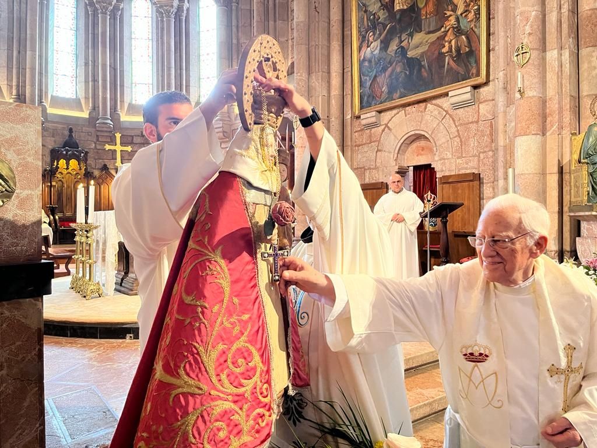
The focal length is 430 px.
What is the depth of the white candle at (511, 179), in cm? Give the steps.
Edge pixels: (511, 167), (511, 193)
Actual span ≈ 23.8 cm
Span in pixels = 193 − 167 = 26 px
Distance from the camera = focal length × actual span ÷ span in pixels = 430 × 23.8 ÷ 26 = 393.6 cm
